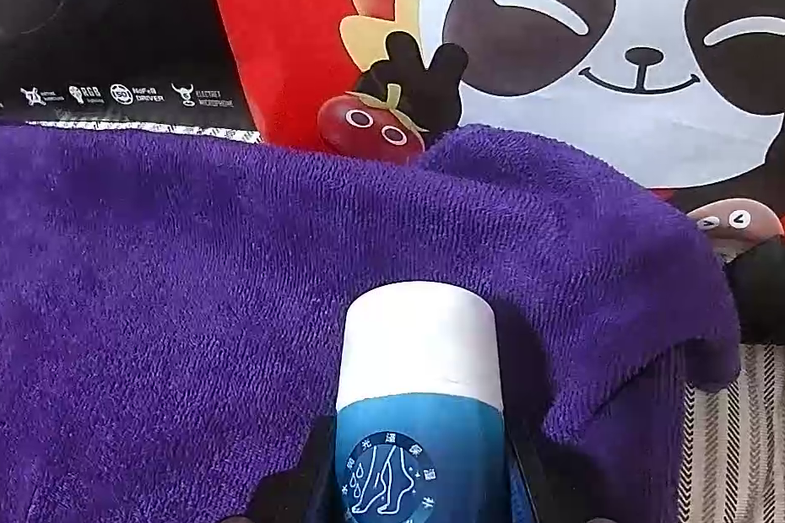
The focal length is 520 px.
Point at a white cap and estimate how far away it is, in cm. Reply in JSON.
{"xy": [411, 337], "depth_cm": 10.1}
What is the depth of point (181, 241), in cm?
14.6
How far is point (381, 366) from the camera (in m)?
0.100
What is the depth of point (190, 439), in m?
0.125
